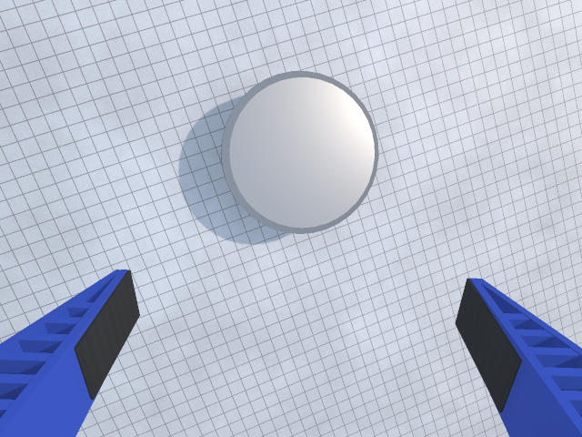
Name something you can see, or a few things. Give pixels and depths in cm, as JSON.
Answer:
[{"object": "can", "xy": [299, 152], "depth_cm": 20.2}]

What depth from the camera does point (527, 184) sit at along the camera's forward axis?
0.883ft

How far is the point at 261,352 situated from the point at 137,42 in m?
0.197

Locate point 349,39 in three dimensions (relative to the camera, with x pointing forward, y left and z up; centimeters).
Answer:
(23.3, -3.5, 10.7)

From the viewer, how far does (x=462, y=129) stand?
0.255m

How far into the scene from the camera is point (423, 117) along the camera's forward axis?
0.249m

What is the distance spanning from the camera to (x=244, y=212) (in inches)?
9.31

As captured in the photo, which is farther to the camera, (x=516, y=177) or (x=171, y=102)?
(x=516, y=177)

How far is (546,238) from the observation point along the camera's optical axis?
0.278 meters

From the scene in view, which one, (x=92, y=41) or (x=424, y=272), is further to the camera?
(x=424, y=272)

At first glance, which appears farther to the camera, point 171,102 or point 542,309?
point 542,309

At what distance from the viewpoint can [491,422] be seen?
0.292 m

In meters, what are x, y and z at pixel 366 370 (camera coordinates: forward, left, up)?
(0.267, -0.051, -0.103)

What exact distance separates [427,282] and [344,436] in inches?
4.78

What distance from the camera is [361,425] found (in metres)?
0.272

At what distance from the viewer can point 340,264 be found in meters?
0.253

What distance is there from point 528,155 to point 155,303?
0.262 meters

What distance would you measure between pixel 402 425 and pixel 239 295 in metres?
0.153
